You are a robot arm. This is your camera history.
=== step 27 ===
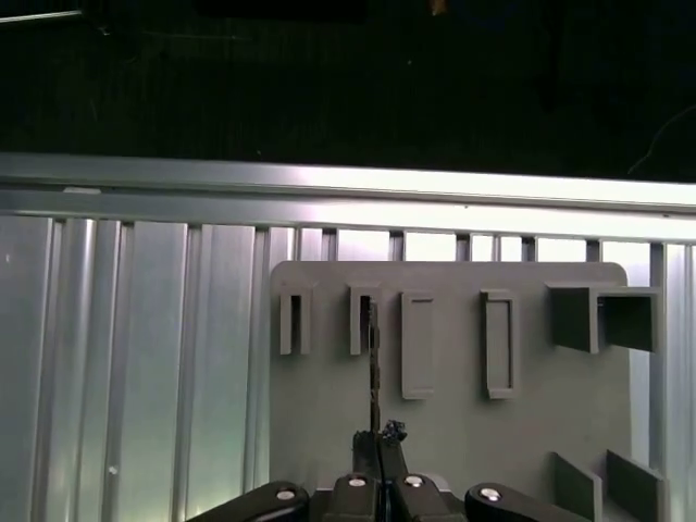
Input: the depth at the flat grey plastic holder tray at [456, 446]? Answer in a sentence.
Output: I'd estimate 9.6 inches.
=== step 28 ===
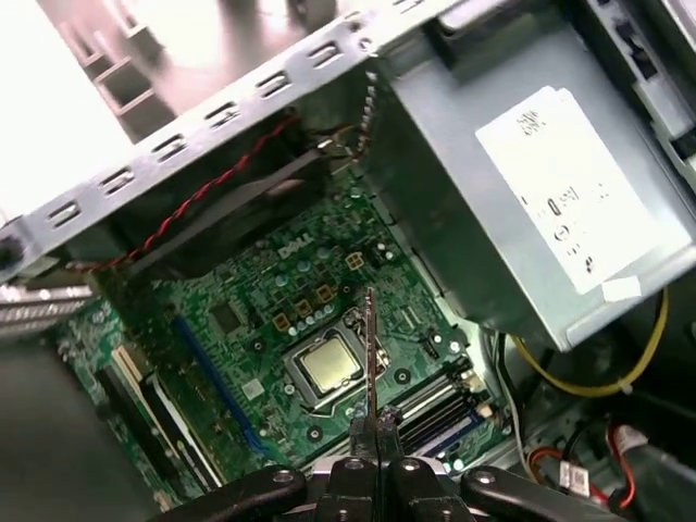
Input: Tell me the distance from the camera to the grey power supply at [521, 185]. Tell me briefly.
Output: Maybe 6.8 inches.
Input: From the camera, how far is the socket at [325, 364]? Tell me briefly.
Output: Around 12.0 inches.
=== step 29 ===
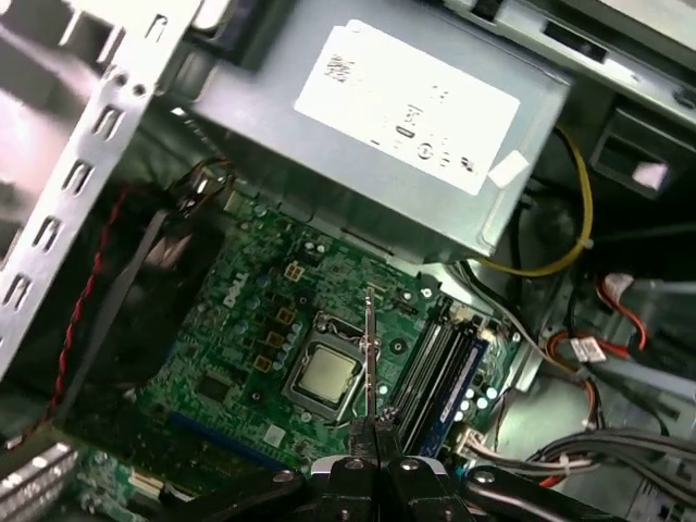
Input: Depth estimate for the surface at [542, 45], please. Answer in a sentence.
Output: The camera is 6.3 inches from the surface at [542, 45].
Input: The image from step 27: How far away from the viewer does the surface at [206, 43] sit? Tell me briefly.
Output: 40.6 inches, roughly.
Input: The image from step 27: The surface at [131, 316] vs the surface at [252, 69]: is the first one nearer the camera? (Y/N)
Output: Y.
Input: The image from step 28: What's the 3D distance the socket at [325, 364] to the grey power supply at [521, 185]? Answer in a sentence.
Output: The distance is about 7.3 inches.
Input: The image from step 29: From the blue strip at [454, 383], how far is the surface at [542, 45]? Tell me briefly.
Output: Approximately 8.2 inches.
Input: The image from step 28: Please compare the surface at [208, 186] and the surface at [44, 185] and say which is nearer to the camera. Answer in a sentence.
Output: I'd say the surface at [208, 186].
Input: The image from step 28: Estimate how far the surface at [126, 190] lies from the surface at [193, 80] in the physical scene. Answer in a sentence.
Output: The distance is about 8.1 inches.
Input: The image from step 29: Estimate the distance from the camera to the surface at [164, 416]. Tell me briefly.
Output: 11.6 inches or so.
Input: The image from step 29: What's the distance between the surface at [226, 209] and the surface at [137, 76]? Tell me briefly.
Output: About 5.3 inches, straight-line.
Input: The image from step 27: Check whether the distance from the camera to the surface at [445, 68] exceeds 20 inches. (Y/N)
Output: Y.
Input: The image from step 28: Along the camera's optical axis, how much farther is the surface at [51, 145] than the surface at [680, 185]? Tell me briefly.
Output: 5.7 inches, approximately.
